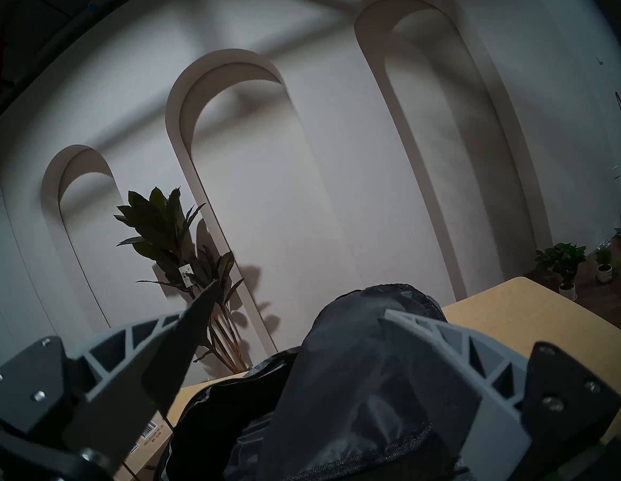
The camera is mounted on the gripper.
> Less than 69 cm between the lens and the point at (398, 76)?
no
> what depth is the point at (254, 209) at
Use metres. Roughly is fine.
approximately 1.77 m
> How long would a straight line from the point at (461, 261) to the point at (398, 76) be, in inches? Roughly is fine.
approximately 52 in
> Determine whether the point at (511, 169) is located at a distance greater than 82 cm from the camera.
yes
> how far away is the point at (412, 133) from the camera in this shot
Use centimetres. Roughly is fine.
approximately 167 cm
